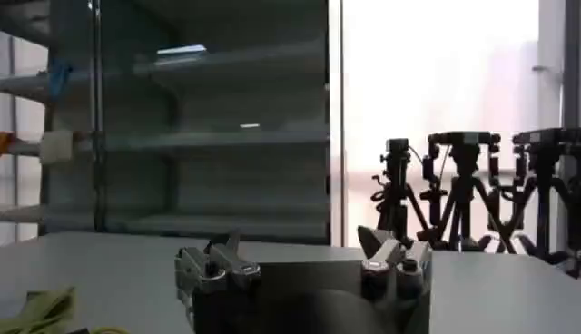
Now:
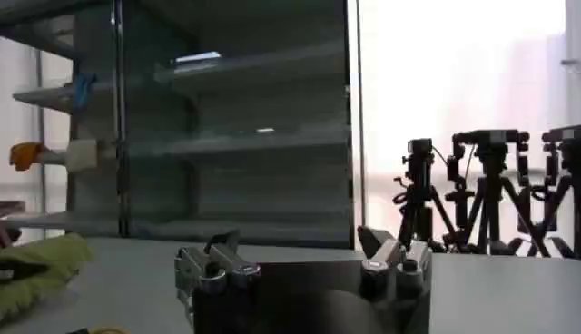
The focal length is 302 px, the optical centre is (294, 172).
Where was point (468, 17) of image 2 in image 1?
[448, 21]
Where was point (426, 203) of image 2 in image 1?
[401, 201]
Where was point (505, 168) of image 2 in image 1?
[477, 168]
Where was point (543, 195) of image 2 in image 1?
[511, 195]
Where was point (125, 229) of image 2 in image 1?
[102, 223]
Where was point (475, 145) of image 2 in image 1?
[449, 146]
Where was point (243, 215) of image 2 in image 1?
[223, 210]
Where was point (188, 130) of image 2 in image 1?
[168, 124]
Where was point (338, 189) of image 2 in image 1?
[318, 186]
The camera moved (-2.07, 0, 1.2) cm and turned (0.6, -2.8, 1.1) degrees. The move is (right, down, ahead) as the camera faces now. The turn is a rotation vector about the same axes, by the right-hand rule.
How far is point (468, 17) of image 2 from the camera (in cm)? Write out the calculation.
Match in image 1: (448, 21)
Lens distortion: small
Without the rotation = (448, 21) rotated by (-0.6, 2.8, -1.1) degrees = (463, 18)
Disparity in x = 463 - 468 = -5 px, too small to triangulate
Estimated depth ≈ 147.5 cm
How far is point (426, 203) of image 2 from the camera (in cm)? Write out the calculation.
Match in image 1: (401, 201)
Lens distortion: small
Without the rotation = (401, 201) rotated by (-0.6, 2.8, -1.1) degrees = (419, 203)
Disparity in x = 419 - 426 = -7 px, too small to triangulate
Estimated depth ≈ 106.2 cm
